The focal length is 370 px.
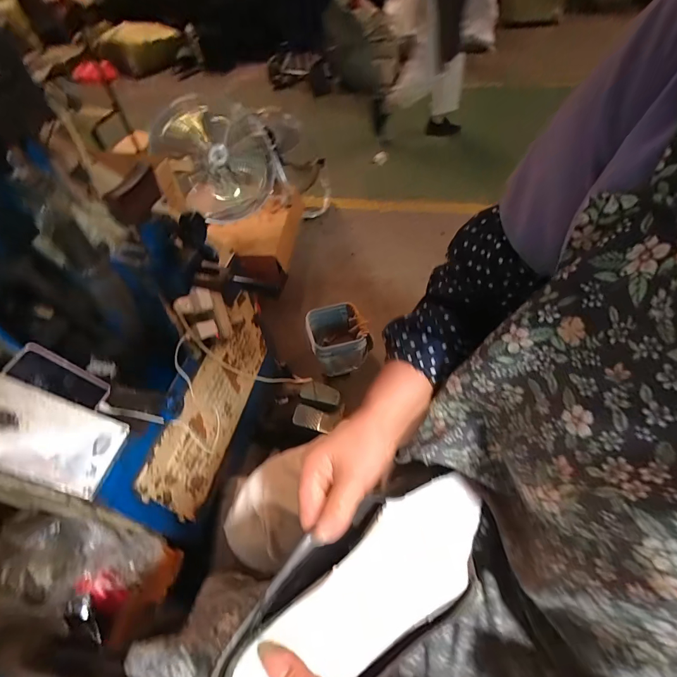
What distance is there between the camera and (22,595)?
682 mm

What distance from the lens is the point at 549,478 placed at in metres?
0.258

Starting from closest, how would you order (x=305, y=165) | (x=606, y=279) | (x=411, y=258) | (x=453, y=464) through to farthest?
(x=606, y=279) < (x=453, y=464) < (x=411, y=258) < (x=305, y=165)

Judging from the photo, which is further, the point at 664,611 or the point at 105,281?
the point at 105,281

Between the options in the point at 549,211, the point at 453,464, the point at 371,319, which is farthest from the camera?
the point at 371,319

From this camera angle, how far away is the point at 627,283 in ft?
0.662

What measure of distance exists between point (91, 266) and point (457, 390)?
24.72 inches

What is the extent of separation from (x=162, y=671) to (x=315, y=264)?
1.661 metres

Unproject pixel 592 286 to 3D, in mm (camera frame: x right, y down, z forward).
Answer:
(152, -31, 219)

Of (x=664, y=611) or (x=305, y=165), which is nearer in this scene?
(x=664, y=611)

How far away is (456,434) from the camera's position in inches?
13.64

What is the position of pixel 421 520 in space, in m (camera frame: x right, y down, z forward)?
(0.071, 0.156, 0.313)

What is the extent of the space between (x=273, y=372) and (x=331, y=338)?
28.5cm

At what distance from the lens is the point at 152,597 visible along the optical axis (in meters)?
0.787

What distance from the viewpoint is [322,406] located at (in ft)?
4.293

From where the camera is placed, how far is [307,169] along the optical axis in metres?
2.182

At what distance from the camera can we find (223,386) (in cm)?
97.8

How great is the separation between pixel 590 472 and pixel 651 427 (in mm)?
50

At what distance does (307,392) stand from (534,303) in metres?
1.148

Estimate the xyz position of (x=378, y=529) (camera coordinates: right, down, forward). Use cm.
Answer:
(3.3, 16.0, 30.5)

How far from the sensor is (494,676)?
31.0cm

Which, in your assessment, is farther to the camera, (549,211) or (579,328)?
(549,211)

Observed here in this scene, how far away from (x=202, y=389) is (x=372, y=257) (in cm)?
132.6
